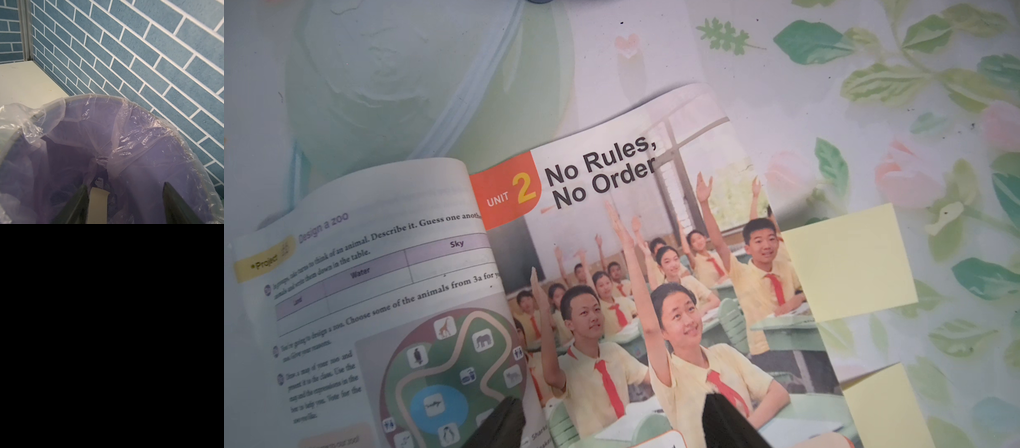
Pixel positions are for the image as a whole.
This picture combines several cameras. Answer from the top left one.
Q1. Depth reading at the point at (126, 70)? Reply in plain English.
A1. The estimated depth of the point at (126, 70) from the camera is 38.5 centimetres.

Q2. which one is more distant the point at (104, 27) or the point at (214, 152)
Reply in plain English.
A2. For the point at (104, 27) versus the point at (214, 152), the deeper object is the point at (104, 27).

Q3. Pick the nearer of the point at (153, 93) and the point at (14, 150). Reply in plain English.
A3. Comparing the point at (153, 93) and the point at (14, 150), the smaller distance from the camera belongs to the point at (14, 150).

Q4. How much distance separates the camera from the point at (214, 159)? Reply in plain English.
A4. The point at (214, 159) sits 32.4 centimetres from the camera.

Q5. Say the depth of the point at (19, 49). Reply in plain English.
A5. The depth at the point at (19, 49) is 62.7 centimetres.

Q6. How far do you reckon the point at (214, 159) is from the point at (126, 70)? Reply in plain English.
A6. The real-world distance between the point at (214, 159) and the point at (126, 70) is approximately 34.4 centimetres.

